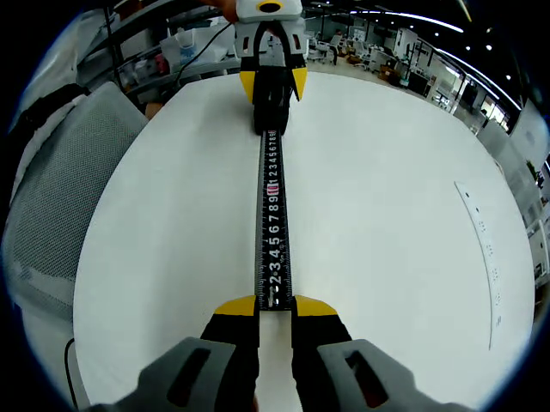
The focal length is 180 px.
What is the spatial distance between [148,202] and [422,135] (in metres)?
0.50

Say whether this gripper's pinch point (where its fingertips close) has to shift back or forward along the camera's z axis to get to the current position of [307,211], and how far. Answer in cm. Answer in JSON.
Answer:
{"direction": "forward", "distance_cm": 4.5}

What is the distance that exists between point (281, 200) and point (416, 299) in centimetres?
16.4

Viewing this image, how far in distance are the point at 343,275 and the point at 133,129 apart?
17.78 inches

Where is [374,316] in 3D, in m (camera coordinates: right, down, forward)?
(0.080, 0.089, 0.119)

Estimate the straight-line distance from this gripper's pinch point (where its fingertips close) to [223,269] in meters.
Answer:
0.05

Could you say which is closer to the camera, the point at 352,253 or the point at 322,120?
the point at 352,253

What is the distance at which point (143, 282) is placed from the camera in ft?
0.42

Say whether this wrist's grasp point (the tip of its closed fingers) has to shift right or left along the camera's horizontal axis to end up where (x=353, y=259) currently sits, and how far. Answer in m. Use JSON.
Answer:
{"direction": "right", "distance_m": 0.061}

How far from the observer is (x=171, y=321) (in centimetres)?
11.3

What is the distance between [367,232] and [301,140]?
0.472ft

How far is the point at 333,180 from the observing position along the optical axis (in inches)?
7.53

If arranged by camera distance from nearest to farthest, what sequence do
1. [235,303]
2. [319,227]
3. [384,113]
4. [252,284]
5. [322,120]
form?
[235,303] < [252,284] < [319,227] < [322,120] < [384,113]

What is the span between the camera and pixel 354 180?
193 millimetres

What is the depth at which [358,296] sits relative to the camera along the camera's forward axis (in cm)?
12.9

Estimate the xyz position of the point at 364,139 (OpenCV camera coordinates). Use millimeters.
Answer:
(129, -108, 237)

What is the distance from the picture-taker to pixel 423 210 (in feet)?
0.57

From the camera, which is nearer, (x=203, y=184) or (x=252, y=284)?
(x=252, y=284)

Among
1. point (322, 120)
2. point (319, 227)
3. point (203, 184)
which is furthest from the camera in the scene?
point (322, 120)

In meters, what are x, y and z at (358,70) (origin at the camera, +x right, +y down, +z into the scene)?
(1.959, -3.445, 3.148)

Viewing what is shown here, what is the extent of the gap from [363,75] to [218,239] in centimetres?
462.7

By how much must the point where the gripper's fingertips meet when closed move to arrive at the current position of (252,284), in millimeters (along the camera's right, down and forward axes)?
(-25, -3, 10)

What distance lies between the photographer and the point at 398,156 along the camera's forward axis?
0.22m

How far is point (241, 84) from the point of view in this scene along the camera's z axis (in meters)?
0.36

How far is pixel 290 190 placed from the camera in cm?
18.2

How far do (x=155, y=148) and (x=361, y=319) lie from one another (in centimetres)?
34.2

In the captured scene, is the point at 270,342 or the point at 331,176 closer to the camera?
the point at 270,342
